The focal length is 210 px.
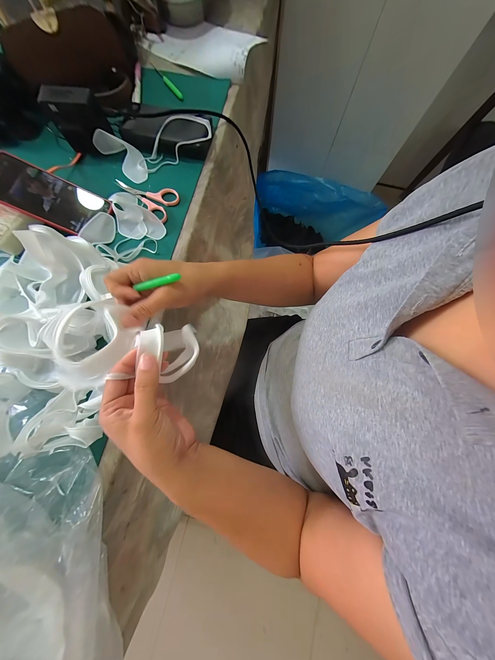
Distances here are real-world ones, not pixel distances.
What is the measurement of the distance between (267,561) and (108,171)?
63.7cm

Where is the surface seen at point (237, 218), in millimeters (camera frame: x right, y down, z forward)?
(-25, -276, 520)

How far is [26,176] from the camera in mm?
327

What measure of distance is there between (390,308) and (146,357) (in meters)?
0.24

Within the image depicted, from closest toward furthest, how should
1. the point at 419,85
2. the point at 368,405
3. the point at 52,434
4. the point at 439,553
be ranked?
the point at 439,553, the point at 368,405, the point at 52,434, the point at 419,85

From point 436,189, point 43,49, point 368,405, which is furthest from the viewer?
point 43,49

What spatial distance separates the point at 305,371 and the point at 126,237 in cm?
35.8

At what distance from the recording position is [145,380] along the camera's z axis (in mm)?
193

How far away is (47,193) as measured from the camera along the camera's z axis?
1.095ft

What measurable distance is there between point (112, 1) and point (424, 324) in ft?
2.26

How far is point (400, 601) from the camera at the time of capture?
0.14 m

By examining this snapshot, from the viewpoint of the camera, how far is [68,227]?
0.34m

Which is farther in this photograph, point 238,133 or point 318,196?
point 318,196

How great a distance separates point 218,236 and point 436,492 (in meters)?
0.46

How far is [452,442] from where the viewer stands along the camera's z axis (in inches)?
5.21

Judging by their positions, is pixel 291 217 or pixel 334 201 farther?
pixel 291 217

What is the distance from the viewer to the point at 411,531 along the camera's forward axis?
0.14 metres

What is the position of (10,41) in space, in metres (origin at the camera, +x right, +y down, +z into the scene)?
(-0.388, -0.472, 0.343)

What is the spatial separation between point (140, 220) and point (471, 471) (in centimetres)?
47.7

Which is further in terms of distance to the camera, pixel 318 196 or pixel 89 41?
pixel 318 196

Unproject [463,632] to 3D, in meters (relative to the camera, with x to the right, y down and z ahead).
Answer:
(0.110, 0.153, 0.107)

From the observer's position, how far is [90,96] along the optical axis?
33.1cm

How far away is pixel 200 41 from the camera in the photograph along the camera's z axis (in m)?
0.43
